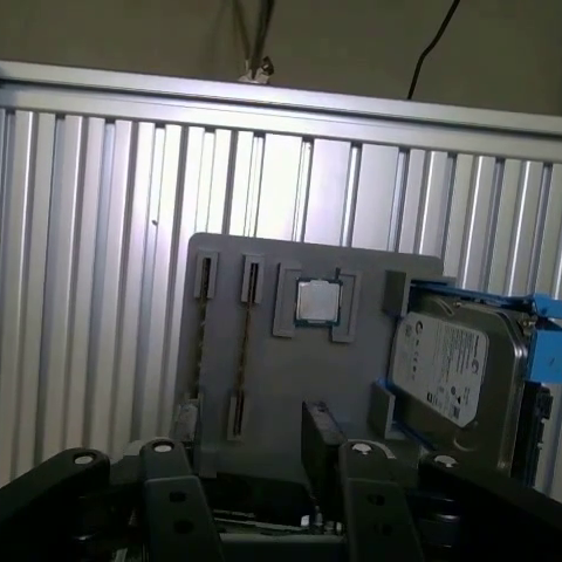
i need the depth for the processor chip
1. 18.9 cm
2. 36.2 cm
2. 36.2 cm
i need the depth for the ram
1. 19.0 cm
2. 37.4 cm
2. 37.4 cm
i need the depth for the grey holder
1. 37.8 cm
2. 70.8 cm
1. 37.8 cm
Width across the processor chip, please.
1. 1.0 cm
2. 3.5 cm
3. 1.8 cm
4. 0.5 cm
2. 3.5 cm
